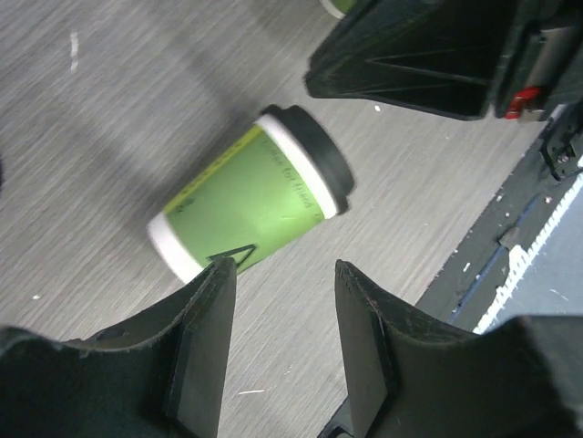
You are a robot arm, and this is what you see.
Input: Determine whether the cup at (x=284, y=180) is wider than 3 centimeters. Write 1 for yes and 0 for no.
Output: 1
Input: How long is it, the cup at (x=284, y=180)? [cm]
Output: 12.1 centimeters
Input: Using depth, how far is the black lid at (x=301, y=123) from the cup at (x=284, y=180)? [cm]
Output: 3.3 centimeters
Input: What's the camera depth reading for the cup at (x=284, y=180)? [cm]
Output: 20.1 centimeters
